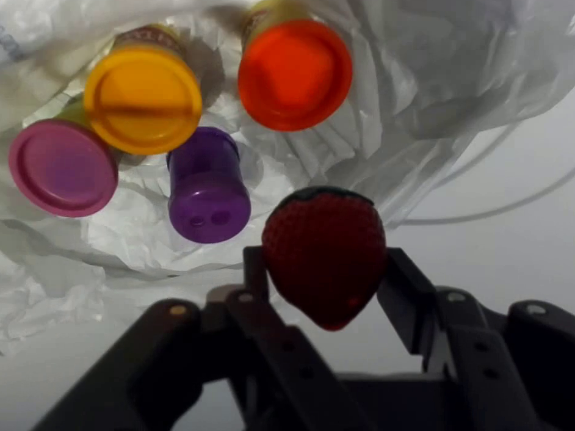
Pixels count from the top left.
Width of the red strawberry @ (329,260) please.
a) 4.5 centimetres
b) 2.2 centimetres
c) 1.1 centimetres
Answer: a
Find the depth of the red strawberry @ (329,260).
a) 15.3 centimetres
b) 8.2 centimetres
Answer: a
